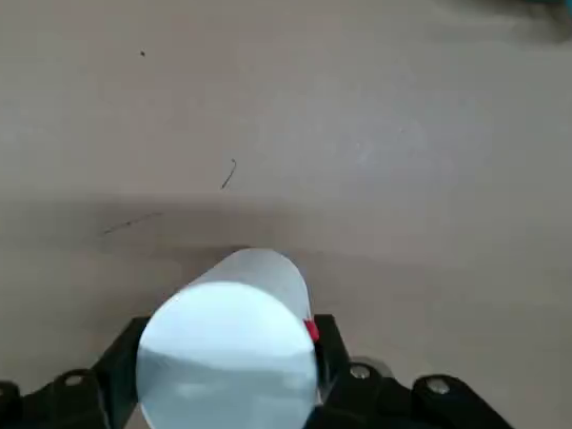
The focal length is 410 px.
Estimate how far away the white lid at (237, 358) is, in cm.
12.5
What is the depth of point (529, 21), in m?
0.252
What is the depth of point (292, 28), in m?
0.257
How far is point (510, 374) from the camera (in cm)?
25.6
